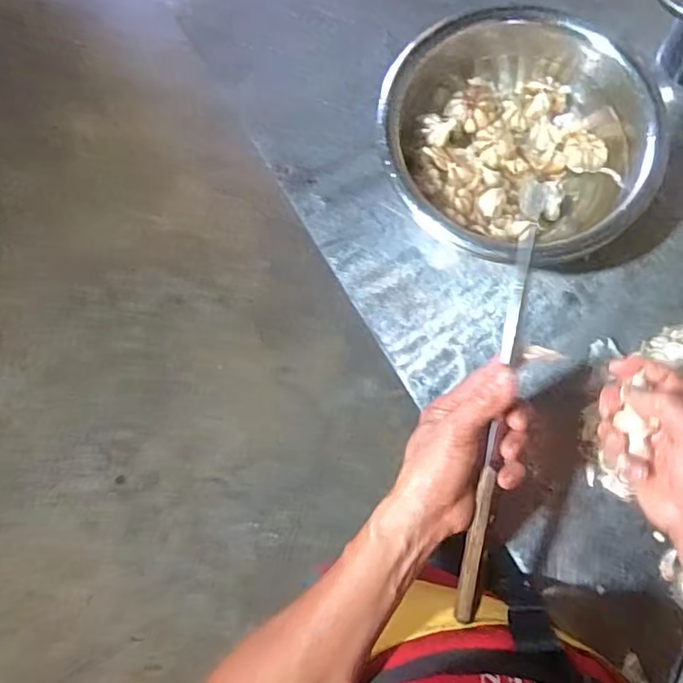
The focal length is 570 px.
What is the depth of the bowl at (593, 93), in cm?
63.6
